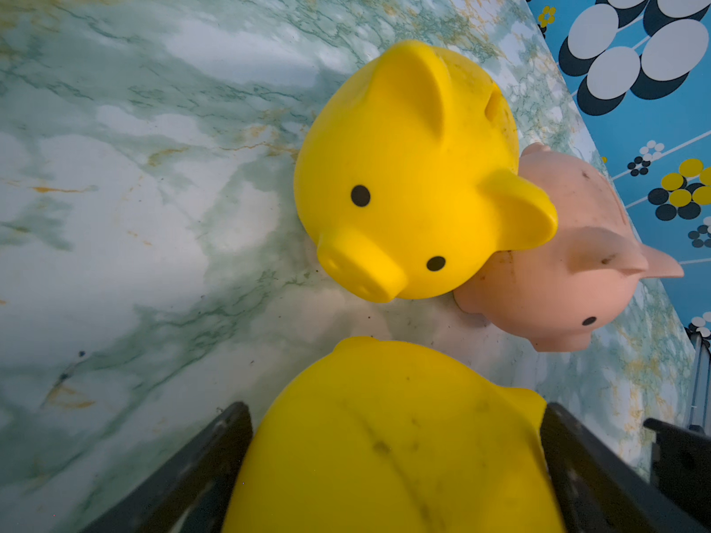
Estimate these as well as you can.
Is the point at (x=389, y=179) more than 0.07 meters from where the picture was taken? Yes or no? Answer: yes
